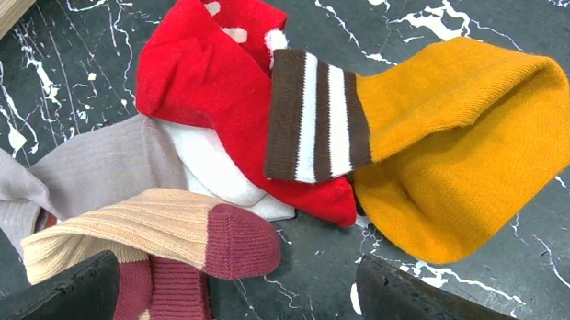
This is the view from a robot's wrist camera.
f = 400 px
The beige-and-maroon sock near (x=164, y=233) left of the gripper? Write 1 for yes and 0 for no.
1
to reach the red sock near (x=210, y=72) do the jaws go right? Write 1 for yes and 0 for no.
0
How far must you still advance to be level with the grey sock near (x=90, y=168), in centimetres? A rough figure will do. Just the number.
12
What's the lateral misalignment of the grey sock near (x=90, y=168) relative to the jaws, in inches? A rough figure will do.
left: 4
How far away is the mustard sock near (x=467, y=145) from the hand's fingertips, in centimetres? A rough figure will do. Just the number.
14
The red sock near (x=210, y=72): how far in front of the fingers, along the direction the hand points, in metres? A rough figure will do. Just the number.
0.11
